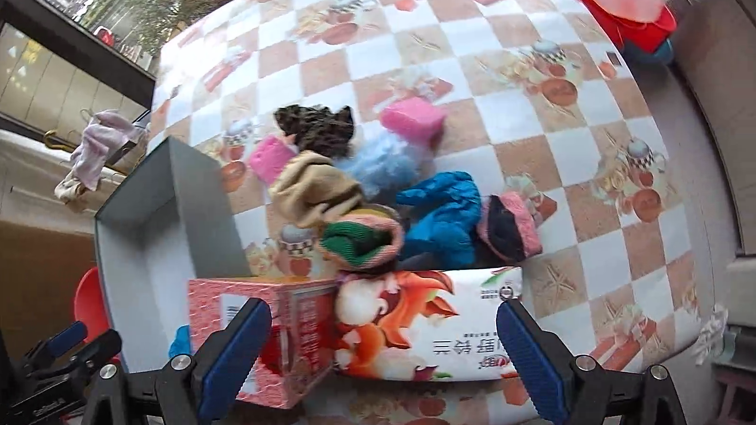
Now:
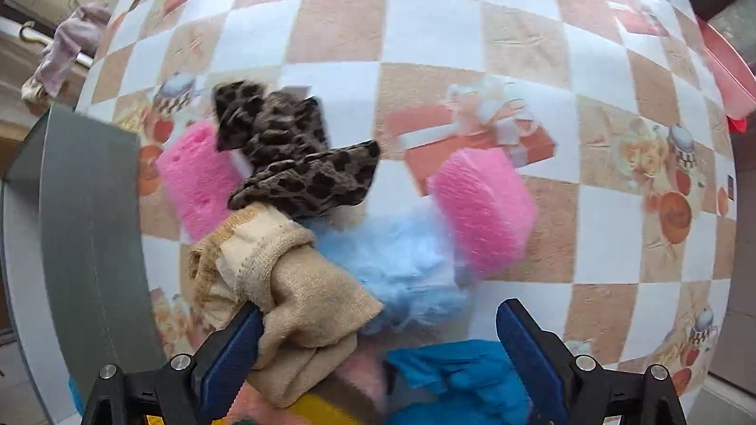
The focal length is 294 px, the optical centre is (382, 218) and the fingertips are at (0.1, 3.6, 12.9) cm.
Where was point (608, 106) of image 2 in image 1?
[479, 54]
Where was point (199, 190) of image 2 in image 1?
[277, 166]
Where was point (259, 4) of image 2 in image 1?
[275, 72]
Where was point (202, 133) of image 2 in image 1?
[271, 140]
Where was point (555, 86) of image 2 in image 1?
[444, 58]
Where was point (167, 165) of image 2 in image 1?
[252, 160]
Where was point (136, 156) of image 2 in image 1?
[220, 172]
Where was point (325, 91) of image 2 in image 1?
[329, 103]
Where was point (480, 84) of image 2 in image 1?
[403, 73]
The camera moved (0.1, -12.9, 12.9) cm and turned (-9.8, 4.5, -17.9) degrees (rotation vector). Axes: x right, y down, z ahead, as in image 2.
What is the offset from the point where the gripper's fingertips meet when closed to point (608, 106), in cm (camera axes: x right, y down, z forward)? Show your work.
Same point in image 1: (479, 54)
Lens distortion: too large to triangulate
Depth by eye ≈ 15.1 cm
Right of the camera ≈ 15.9 cm
Down from the camera ≈ -7.9 cm
Offset = (right, down, depth) - fingertips = (15.9, -7.9, 15.1) - (0.1, 3.6, 12.9) = (15.8, -11.5, 2.2) cm
Would the fingertips close on that exact spot? no
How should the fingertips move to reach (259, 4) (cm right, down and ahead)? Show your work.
Same point in image 1: (275, 72)
Lens distortion: too large to triangulate
Depth by eye ≈ 16.9 cm
Right of the camera ≈ -9.6 cm
Down from the camera ≈ -16.8 cm
Offset = (right, down, depth) - fingertips = (-9.6, -16.8, 16.9) - (0.1, 3.6, 12.9) = (-9.7, -20.4, 4.0) cm
Would the fingertips close on that exact spot? no
